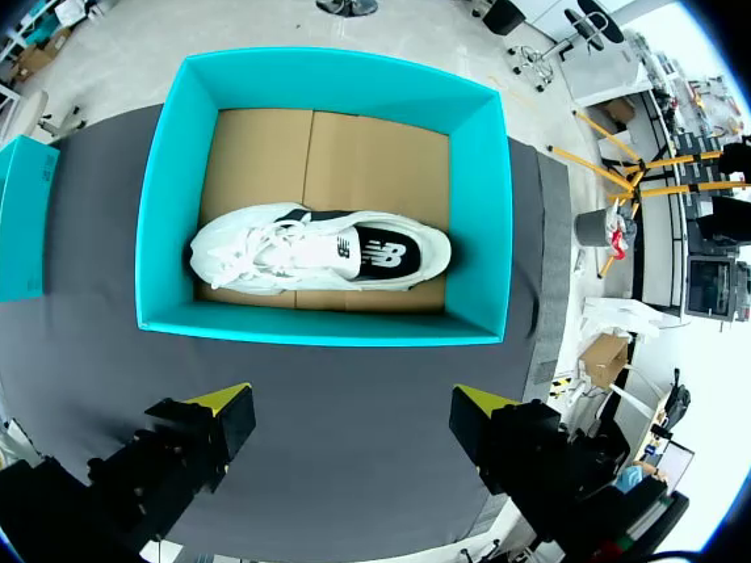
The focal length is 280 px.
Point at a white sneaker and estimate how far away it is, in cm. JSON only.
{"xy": [268, 248], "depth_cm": 26.5}
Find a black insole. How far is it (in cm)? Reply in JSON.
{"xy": [390, 255], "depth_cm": 31.8}
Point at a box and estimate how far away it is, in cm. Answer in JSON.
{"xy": [347, 83], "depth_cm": 26.3}
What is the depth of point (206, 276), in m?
0.287
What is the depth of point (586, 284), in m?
1.368
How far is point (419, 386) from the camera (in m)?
0.402
